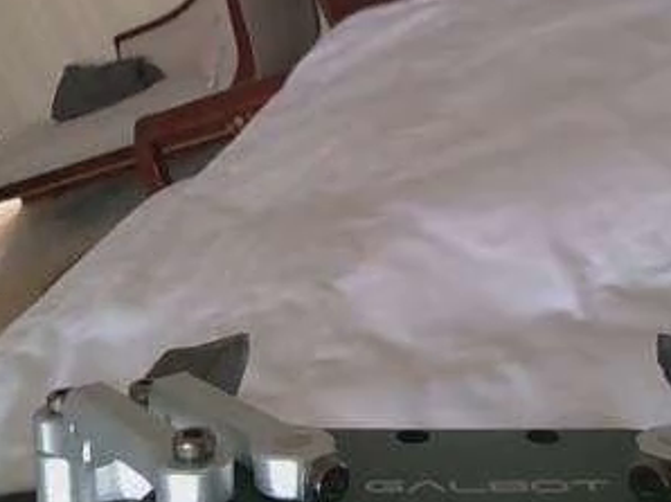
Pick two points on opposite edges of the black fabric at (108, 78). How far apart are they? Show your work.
Real size ~ 44.4 cm
Endpoints: (55, 96), (151, 64)
Apparent size = sqrt((151 - 55)**2 + (96 - 64)**2) = 101 px
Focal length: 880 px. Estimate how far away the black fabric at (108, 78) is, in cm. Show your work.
Depth = focal length * real size / apparent size = 880 * 44.4 / 101 = 386.9 cm
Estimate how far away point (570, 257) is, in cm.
61.8
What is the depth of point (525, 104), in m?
0.917
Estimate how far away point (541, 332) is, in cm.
55.9
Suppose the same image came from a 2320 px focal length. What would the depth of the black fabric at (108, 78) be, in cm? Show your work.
Depth = focal length * real size / apparent size = 2320 * 44.4 / 101 = 1019.9 cm
